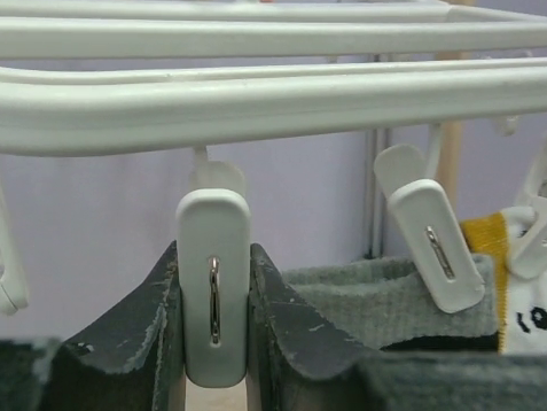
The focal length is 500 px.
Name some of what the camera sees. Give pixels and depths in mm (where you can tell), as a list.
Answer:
- white clip (213,312): 117 mm
- hanger (181,107)
- grey sock (392,302)

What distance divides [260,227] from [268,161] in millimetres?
100

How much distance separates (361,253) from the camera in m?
0.951

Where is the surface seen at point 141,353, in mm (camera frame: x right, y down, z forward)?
(-19, 22, 71)

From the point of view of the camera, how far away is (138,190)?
573 mm

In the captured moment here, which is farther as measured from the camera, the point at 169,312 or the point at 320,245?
the point at 320,245

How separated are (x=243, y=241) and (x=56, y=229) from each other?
0.461 metres

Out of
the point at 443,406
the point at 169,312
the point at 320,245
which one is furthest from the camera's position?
the point at 320,245

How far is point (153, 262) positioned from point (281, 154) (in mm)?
249

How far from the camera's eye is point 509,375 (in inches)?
1.37

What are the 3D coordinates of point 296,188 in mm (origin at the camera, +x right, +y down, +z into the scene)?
(33, -26, 775)

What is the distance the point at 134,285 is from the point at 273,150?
0.273 m

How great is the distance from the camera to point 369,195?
2.986ft

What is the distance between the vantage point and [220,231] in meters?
0.110

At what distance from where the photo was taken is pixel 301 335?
0.083 m

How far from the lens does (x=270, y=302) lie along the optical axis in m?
0.101

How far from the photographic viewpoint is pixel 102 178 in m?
0.536

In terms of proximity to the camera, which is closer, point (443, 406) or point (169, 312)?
point (443, 406)
